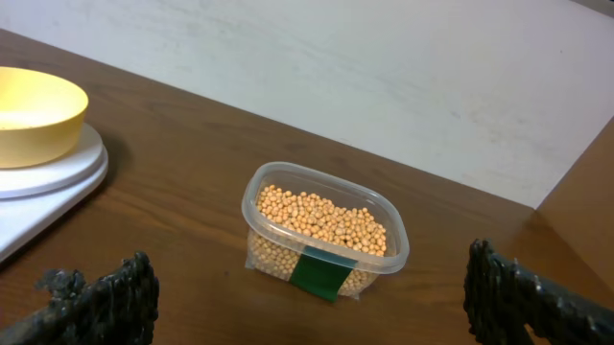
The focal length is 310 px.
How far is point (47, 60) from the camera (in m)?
0.52
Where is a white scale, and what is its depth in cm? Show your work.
Pixel: (43, 188)
Edge pixels: (25, 167), (62, 214)
Size in the image = √((62 - 25)² + (214 - 167)²) = 60 px
True size ≈ 4.9 cm
Distance = focal length · true size / size in the image = 310 · 4.9 / 60 = 25.3 cm
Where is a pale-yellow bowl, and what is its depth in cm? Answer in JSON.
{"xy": [43, 101], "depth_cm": 31.3}
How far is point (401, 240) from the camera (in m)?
0.29
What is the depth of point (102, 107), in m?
0.46
